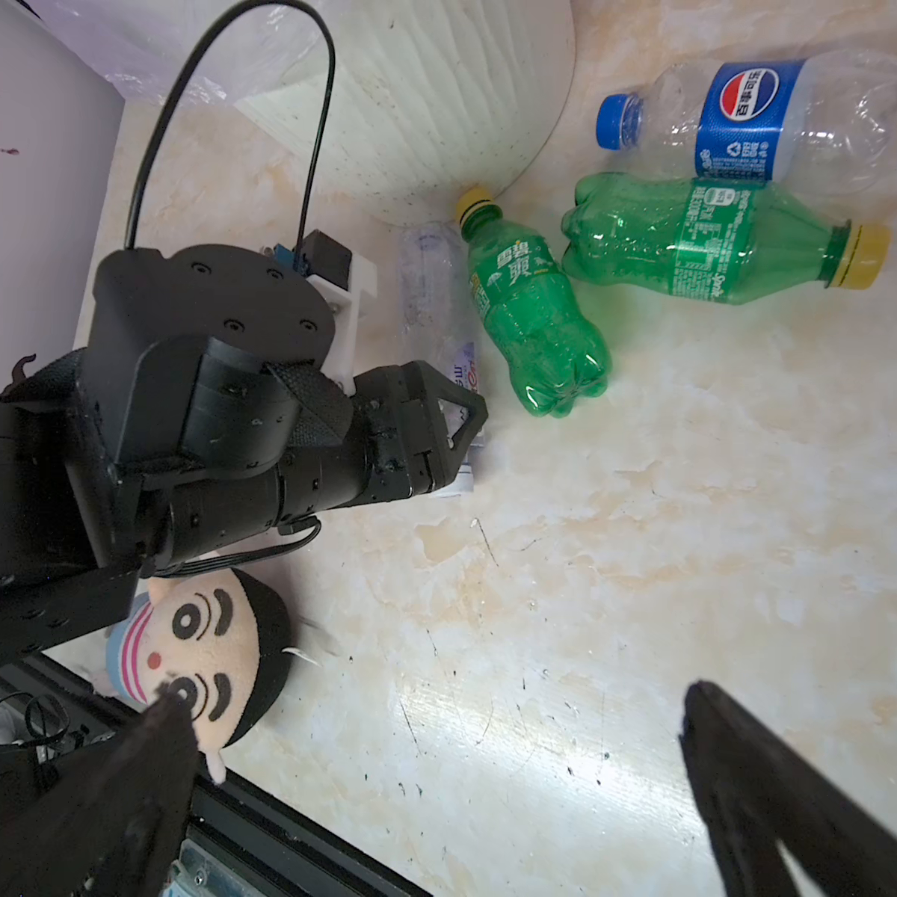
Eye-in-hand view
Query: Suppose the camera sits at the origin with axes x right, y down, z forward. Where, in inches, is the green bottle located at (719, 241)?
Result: (5.8, -3.6, 10.3)
